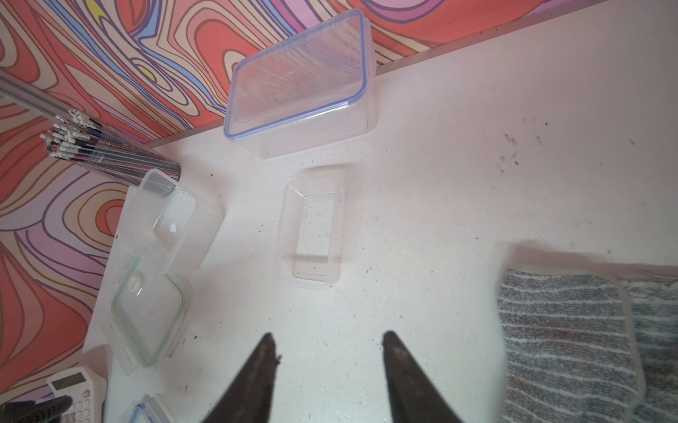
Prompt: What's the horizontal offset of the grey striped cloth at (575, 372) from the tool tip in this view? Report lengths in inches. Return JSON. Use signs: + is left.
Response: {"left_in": -7.8}

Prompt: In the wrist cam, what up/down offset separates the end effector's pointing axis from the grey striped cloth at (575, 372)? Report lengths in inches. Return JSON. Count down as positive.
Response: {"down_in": 4.2}

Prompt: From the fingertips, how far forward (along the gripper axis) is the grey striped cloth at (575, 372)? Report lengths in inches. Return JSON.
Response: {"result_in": 2.2}

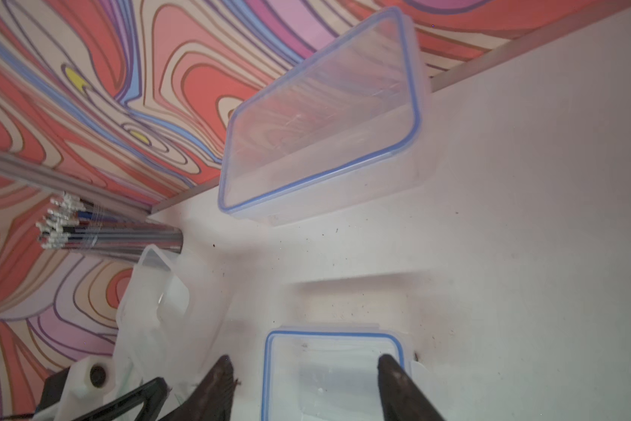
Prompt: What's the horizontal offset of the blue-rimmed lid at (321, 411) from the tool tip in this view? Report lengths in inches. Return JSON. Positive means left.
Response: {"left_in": -0.7}

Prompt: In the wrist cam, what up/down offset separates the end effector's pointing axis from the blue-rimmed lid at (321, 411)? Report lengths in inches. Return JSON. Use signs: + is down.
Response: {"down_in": 7.1}

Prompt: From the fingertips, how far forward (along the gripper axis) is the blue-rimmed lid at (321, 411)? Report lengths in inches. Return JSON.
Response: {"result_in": 3.4}

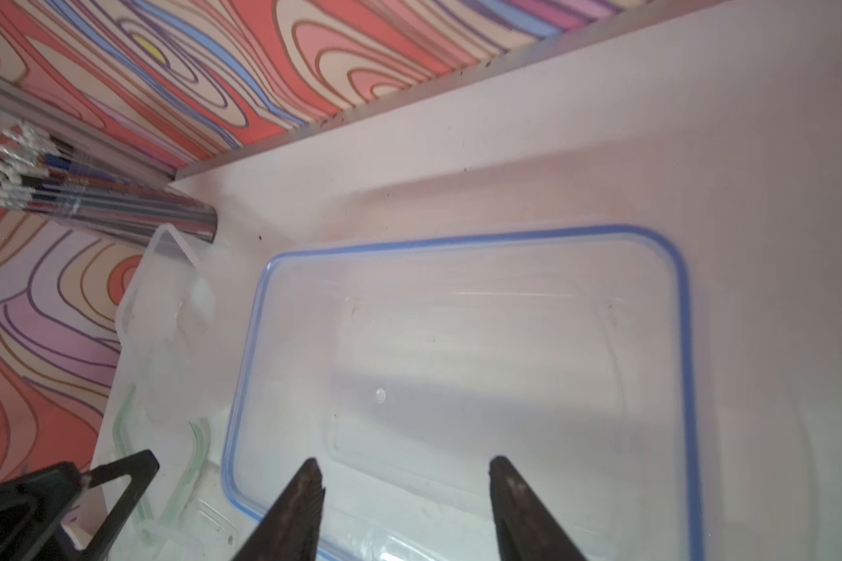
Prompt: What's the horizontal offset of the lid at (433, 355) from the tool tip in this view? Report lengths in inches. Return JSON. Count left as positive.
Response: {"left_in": -0.8}

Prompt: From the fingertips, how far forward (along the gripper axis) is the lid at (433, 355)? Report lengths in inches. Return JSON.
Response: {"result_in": 5.4}

